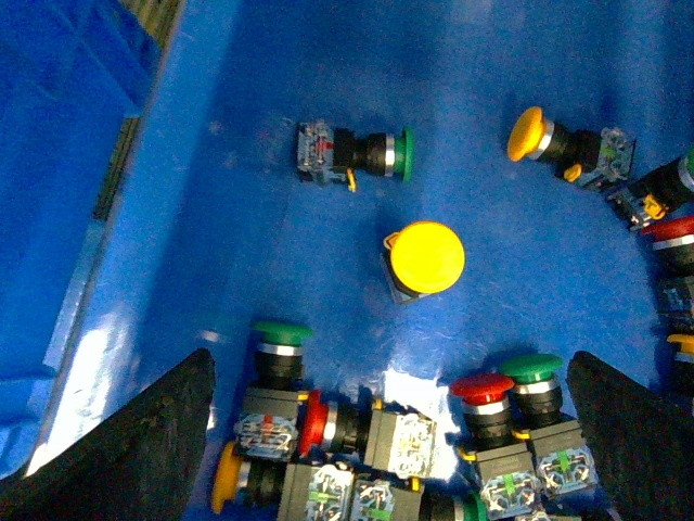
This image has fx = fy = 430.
**Question:** Before I do anything, I need to know how wide the red button seen at 482,386 is. A rough figure will do.
**Answer:** 2 centimetres.

**Question:** The red button seen at 482,386 is how far from the camera?
A. 48 centimetres
B. 68 centimetres
C. 24 centimetres
D. 34 centimetres
**Answer:** C

**Question:** Longest visible extent of the red button seen at 482,386?
A. 2 centimetres
B. 3 centimetres
**Answer:** B

**Question:** What's the camera's distance to the yellow button seen at 427,258?
A. 21 centimetres
B. 11 centimetres
C. 6 centimetres
D. 40 centimetres
**Answer:** A

**Question:** What gripper opening do I need for the yellow button seen at 427,258?
A. 2 centimetres
B. 4 centimetres
**Answer:** B

